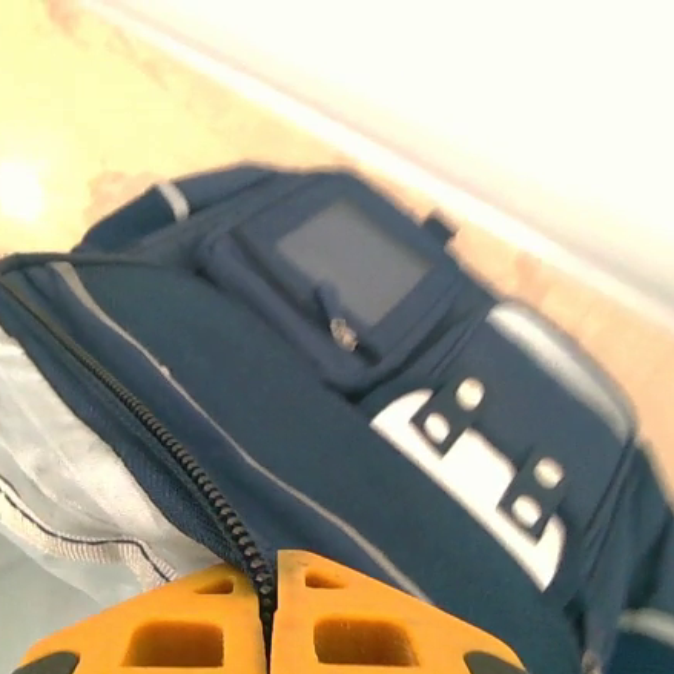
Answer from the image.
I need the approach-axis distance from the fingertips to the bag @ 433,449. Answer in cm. Moving straight along its axis, the tool tip reaches the level of the bag @ 433,449 after 21.6 centimeters.
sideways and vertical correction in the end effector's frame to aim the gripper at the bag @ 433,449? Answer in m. The alignment correction needed for the bag @ 433,449 in the tool frame is 0.090 meters right and 0.124 meters down.
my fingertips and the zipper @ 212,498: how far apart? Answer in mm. From the fingertips, the distance to the zipper @ 212,498 comes to 17 millimeters.
